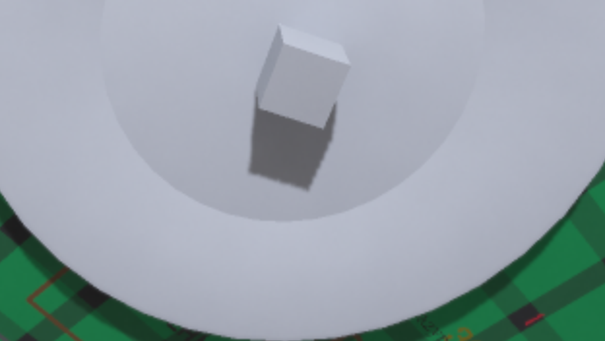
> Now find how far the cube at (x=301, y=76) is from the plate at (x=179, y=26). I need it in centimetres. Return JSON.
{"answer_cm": 5.1}
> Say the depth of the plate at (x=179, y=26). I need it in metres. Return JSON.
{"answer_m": 0.270}
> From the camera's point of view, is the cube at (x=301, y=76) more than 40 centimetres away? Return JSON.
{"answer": false}
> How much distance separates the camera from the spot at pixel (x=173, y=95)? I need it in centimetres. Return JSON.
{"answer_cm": 28.1}
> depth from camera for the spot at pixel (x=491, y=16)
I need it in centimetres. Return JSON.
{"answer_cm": 28.0}
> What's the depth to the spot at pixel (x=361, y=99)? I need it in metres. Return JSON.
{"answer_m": 0.290}
